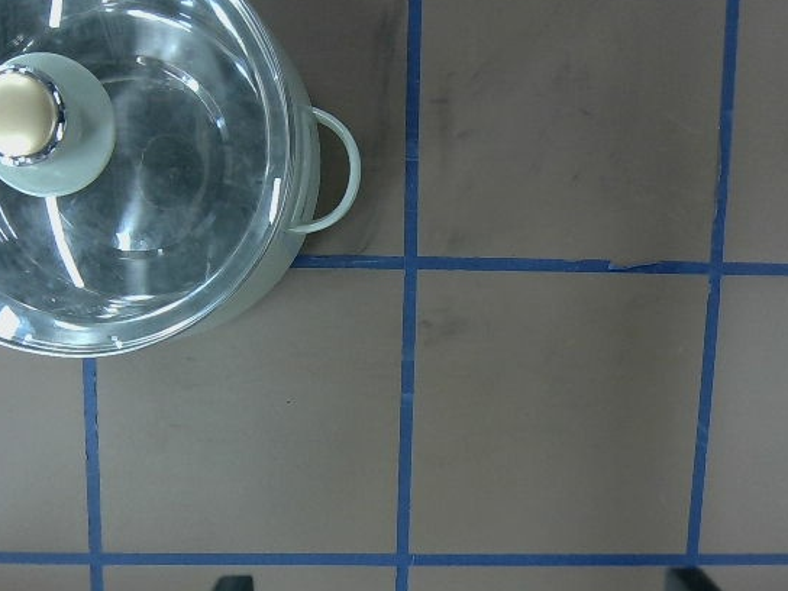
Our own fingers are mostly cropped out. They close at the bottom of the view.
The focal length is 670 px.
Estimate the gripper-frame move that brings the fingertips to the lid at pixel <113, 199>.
199 mm left, 121 mm up and 280 mm forward
